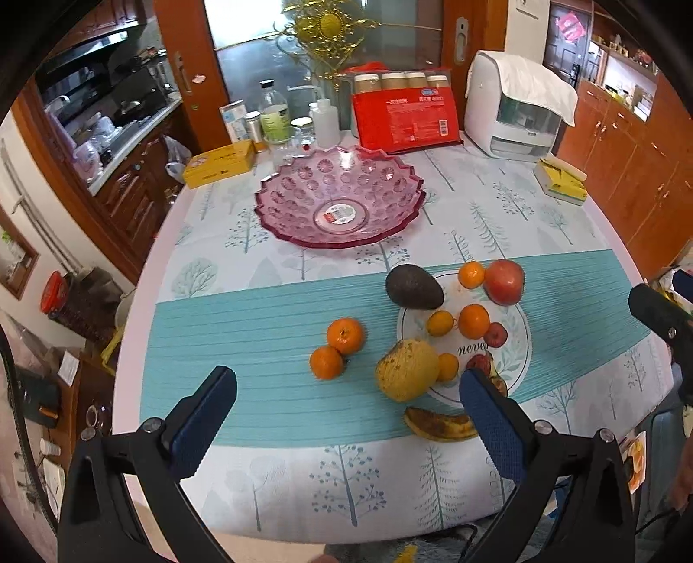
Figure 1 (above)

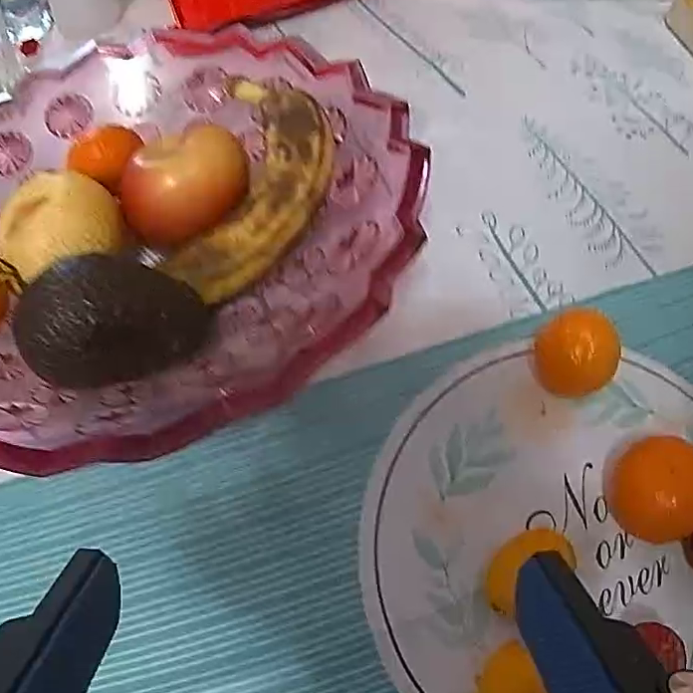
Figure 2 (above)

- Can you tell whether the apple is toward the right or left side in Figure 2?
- Left
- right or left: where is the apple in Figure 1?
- Right
